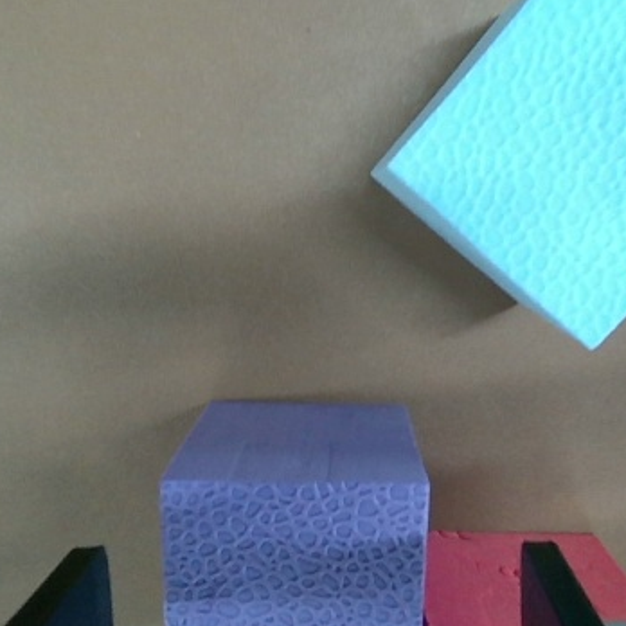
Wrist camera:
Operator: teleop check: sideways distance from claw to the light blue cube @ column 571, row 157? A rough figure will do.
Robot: 53mm right
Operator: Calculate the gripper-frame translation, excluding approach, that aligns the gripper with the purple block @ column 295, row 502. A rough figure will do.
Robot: 4mm left and 17mm up
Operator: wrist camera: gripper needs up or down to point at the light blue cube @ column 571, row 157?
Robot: Up
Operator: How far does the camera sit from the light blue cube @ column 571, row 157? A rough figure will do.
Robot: 141mm
